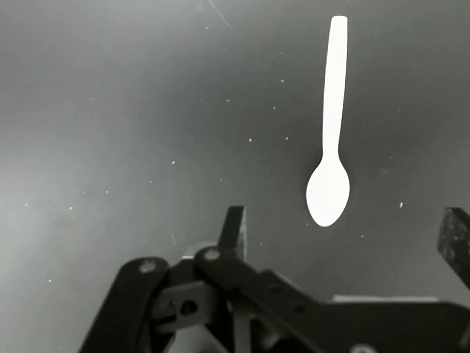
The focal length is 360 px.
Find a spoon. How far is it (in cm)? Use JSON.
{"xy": [334, 92], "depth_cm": 24.8}
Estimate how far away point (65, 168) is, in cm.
25.1
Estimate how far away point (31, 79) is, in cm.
23.1
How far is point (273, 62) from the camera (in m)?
0.239
